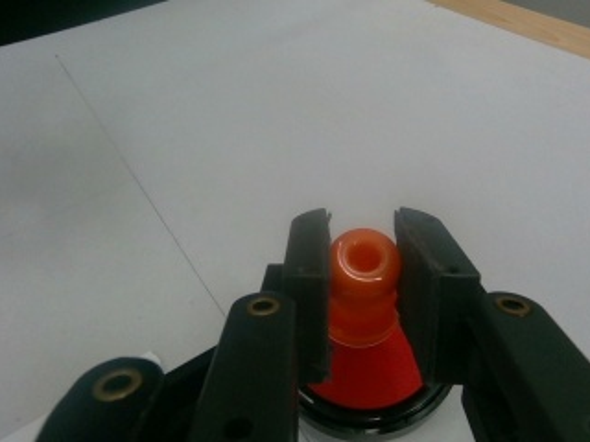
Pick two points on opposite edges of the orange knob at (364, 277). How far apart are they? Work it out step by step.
Physical size ≈ 3.0 cm
Opposite edges: (363, 347), (365, 229)
Apparent size = √((365 − 363)² + (347 − 229)²) = 118 px
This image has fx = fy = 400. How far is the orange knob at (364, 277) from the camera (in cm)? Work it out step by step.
Distance from the camera = focal length × physical size ÷ apparent size = 400 × 3.0 ÷ 118 = 10.2 cm
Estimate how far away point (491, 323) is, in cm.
6.7
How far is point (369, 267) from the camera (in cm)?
9.5
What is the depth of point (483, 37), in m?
0.309
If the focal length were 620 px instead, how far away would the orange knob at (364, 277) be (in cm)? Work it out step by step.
Distance from the camera = focal length × physical size ÷ apparent size = 620 × 3.0 ÷ 118 = 15.8 cm
